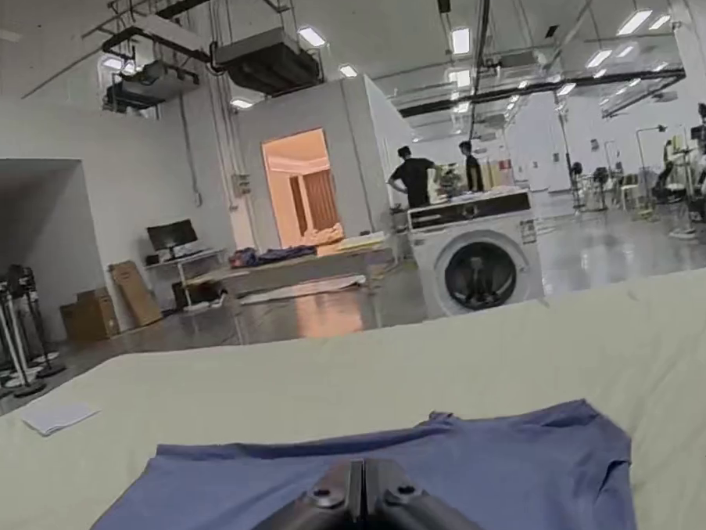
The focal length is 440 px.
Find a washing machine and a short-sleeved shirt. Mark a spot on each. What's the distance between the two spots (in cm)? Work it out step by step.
Washing machine: pixel (475, 255), depth ≈ 213.1 cm
Short-sleeved shirt: pixel (413, 171), depth ≈ 614.2 cm
Offset across the image ≈ 132.4 cm
Depth offset = 614.2 − 213.1 = 401.1 cm
Total distance = √(offset across the image² + depth offset²) = √(132.4² + 401.1²) = 422.4 cm
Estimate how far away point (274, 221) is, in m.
7.39
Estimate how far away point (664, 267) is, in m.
3.35
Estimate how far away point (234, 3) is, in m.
6.96
